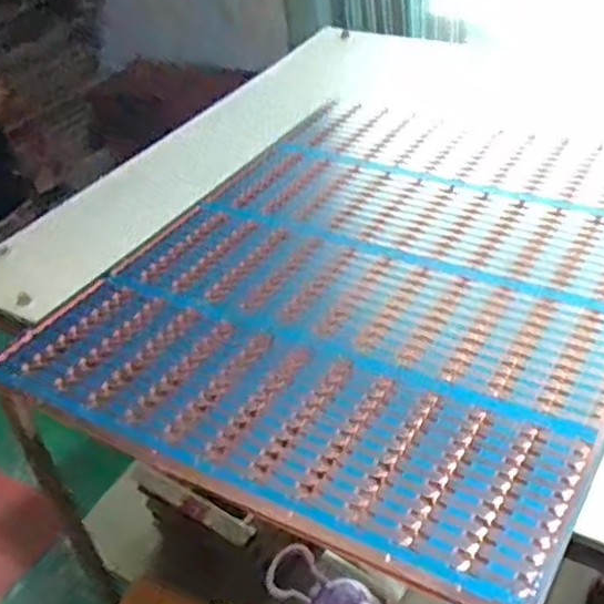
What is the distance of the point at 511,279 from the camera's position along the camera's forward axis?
541 mm

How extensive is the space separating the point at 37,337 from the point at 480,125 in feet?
1.51

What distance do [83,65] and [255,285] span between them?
1607mm

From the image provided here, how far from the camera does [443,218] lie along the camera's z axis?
62.1cm

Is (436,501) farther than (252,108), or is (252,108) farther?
(252,108)

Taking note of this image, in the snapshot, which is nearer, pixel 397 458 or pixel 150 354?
pixel 397 458

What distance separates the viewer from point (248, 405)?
47.9cm

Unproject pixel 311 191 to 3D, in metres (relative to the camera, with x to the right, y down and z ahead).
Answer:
(0.010, -0.102, 0.686)

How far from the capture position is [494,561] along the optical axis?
0.36 m

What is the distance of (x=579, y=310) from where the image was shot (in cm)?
49.9

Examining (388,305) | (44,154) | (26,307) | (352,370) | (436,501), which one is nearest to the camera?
(436,501)

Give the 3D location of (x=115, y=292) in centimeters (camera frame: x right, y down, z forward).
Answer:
(-14.4, -0.7, 59.4)

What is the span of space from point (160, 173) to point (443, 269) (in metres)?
0.34

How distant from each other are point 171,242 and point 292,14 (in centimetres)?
146.0

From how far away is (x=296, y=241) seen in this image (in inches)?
24.61

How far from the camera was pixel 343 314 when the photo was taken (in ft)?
1.76

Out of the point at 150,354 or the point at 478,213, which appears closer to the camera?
the point at 150,354

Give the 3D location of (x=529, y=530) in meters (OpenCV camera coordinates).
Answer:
(0.118, 0.119, 0.373)

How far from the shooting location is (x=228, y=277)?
59.5cm

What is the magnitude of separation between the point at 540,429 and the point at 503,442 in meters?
0.02

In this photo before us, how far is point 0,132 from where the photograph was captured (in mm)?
1781

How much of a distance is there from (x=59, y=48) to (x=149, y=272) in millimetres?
1379

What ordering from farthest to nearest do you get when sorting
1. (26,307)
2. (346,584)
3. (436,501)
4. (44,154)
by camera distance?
(44,154)
(346,584)
(26,307)
(436,501)
